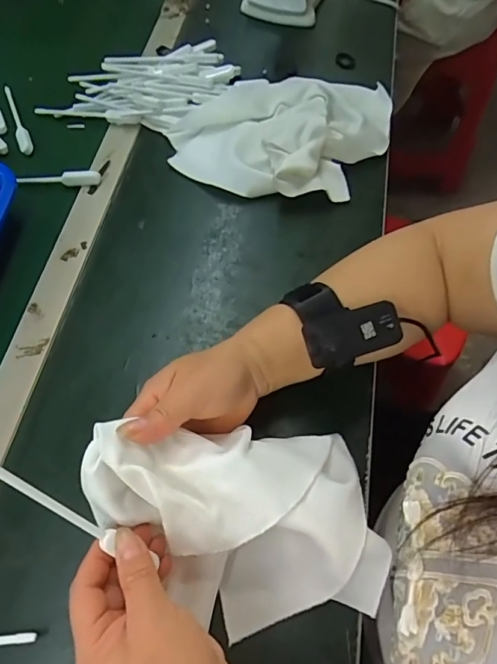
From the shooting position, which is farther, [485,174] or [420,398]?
[485,174]

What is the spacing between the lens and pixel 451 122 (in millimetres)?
1471

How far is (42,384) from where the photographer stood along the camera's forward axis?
39.7 cm

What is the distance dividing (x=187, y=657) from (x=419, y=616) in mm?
136

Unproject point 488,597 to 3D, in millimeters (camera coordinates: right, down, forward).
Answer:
(127, 141, 245)

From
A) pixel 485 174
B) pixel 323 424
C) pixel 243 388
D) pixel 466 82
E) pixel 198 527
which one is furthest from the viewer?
pixel 485 174

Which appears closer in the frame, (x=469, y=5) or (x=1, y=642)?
(x=1, y=642)

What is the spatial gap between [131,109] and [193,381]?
40.8 cm

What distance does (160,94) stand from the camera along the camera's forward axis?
1.816ft

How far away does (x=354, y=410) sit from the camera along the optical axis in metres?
0.372

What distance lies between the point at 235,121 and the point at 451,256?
1.037 feet

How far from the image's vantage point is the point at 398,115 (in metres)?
1.260

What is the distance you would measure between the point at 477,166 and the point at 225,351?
1578 mm

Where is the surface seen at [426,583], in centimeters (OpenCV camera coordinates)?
(10.7, 15.2, 27.7)

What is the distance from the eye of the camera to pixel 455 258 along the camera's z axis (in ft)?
1.229

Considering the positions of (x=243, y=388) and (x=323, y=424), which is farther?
(x=323, y=424)

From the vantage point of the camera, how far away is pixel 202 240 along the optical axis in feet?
1.579

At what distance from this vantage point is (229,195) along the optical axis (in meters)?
0.502

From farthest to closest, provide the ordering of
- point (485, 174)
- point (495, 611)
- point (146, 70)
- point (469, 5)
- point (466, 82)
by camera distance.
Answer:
1. point (485, 174)
2. point (466, 82)
3. point (469, 5)
4. point (146, 70)
5. point (495, 611)

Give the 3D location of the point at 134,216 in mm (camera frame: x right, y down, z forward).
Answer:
(-126, -126, 497)

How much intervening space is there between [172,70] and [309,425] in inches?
18.74

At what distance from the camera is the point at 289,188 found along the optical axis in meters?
0.478

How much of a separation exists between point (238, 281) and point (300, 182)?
12.7 cm
